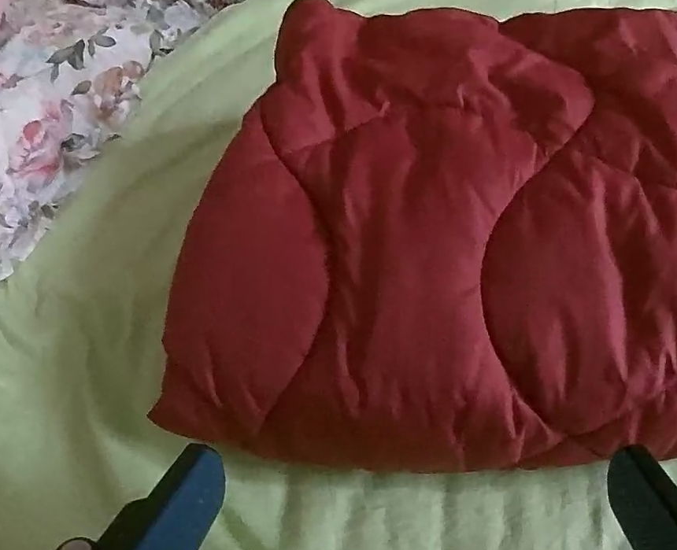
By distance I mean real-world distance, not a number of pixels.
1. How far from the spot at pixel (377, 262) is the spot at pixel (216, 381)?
3.2in.
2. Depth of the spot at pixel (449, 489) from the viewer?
8.2in.
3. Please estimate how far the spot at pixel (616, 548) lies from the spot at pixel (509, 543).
2.1in.
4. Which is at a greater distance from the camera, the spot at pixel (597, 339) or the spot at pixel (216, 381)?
The spot at pixel (216, 381).
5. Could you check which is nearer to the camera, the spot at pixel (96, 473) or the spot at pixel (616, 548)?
The spot at pixel (616, 548).
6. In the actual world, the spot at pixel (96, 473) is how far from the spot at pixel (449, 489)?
8.0in.
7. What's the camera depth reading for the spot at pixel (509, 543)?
7.4in.
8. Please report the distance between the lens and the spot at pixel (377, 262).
7.4in.
